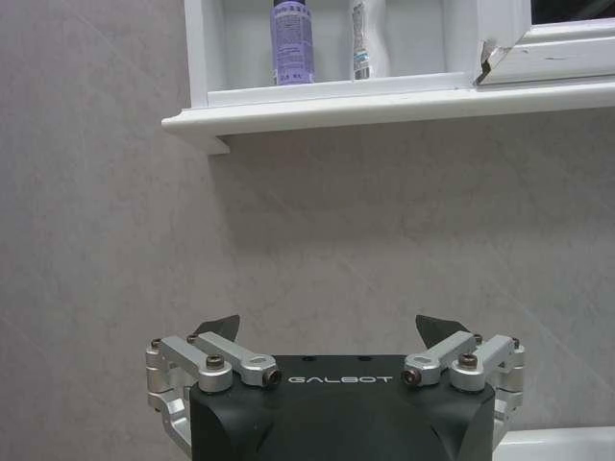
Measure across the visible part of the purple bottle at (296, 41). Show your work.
Physical span: about 4.3 cm
Edges: (271, 43), (312, 40)
Apparent span = sqrt((312 - 271)^2 + (43 - 40)^2) = 41 px
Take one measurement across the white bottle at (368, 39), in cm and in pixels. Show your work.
Physical span: about 3.4 cm
Edges: (354, 39), (385, 39)
Apparent span = 385 - 354 = 31 px
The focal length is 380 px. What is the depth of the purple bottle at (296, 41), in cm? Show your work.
Distance = focal length * physical span / apparent span = 380 * 4.3 / 41 = 39.9 cm
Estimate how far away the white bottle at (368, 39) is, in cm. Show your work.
Distance = focal length * physical span / apparent span = 380 * 3.4 / 31 = 41.7 cm
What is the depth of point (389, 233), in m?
0.472
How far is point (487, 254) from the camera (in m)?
0.466
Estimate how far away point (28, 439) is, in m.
0.508
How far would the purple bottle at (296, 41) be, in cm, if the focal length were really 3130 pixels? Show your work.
Distance = focal length * physical span / apparent span = 3130 * 4.3 / 41 = 328.3 cm
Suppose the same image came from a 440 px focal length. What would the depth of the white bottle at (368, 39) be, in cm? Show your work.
Distance = focal length * physical span / apparent span = 440 * 3.4 / 31 = 48.3 cm
